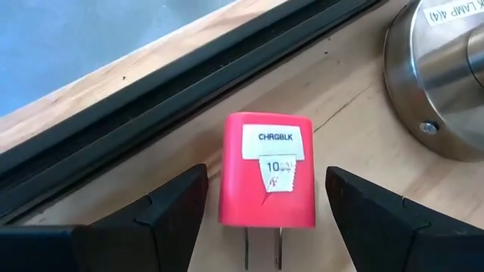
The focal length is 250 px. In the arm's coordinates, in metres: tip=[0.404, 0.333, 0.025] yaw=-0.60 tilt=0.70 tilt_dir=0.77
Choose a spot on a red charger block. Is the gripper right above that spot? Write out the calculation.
Red charger block: pixel (266, 170)
Where the gripper would land: (265, 180)
Offset right in the picture ≈ -0.007 m
Offset up in the picture ≈ -0.001 m
Picture right, in the arm's axes = (cos(yaw), sin(yaw)) = (cos(-0.60), sin(-0.60)) = (0.825, -0.565)
Picture up, in the arm's axes = (-sin(yaw), cos(yaw)) = (0.565, 0.825)
Move = offset right * picture right + offset up * picture up = -0.007 * (0.825, -0.565) + (-0.001) * (0.565, 0.825) = (-0.006, 0.003) m
New position = tip + move = (0.404, 0.333) + (-0.006, 0.003) = (0.398, 0.336) m
Length of the move = sqrt((-0.006)^2 + 0.003^2) = 0.007 m
Lined up (within 0.02 m)? 0.007 < 0.02, so yes
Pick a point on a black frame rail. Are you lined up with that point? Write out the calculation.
Black frame rail: pixel (189, 75)
Where the gripper would land: (265, 180)
Offset right in the picture ≈ -0.035 m
Offset up in the picture ≈ 0.039 m
Picture right, in the arm's axes = (cos(yaw), sin(yaw)) = (cos(-0.60), sin(-0.60)) = (0.825, -0.565)
Picture up, in the arm's axes = (-sin(yaw), cos(yaw)) = (0.565, 0.825)
Move = offset right * picture right + offset up * picture up = -0.035 * (0.825, -0.565) + 0.039 * (0.565, 0.825) = (-0.007, 0.052) m
New position = tip + move = (0.404, 0.333) + (-0.007, 0.052) = (0.397, 0.385) m
Length of the move = sqrt((-0.007)^2 + 0.052^2) = 0.052 m
Lined up (within 0.02 m)? 0.052 >= 0.02, so no
